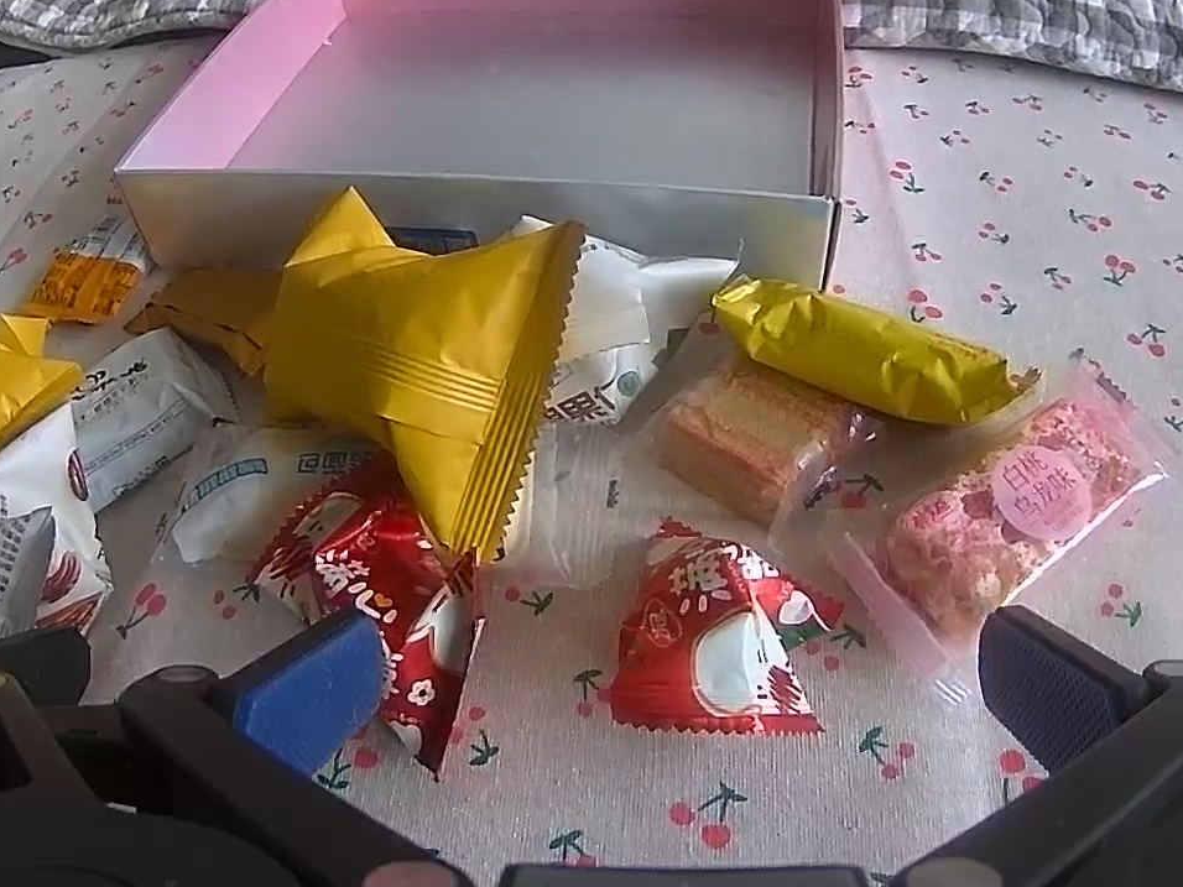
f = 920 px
At which pixel can you see the gold-wrapped roll, and how far away, in millimeters?
Answer: (861, 353), 226 mm
Locate the pink crispy-rice bar and estimate the distance from the camera (millimeters).
Answer: (1009, 514), 209 mm
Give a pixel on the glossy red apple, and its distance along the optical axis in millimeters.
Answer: I'd need a view that shows the glossy red apple, and this one doesn't.
